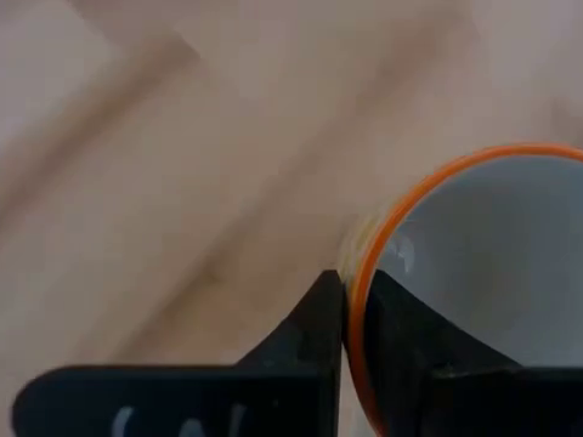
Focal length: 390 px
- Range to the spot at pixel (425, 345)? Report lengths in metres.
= 0.063
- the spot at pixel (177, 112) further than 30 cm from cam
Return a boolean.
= False
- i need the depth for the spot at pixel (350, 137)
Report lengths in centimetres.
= 21.4
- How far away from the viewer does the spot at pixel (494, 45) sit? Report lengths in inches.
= 9.5
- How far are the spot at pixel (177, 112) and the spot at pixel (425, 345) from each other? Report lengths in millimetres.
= 169
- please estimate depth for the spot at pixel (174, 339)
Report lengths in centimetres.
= 18.6
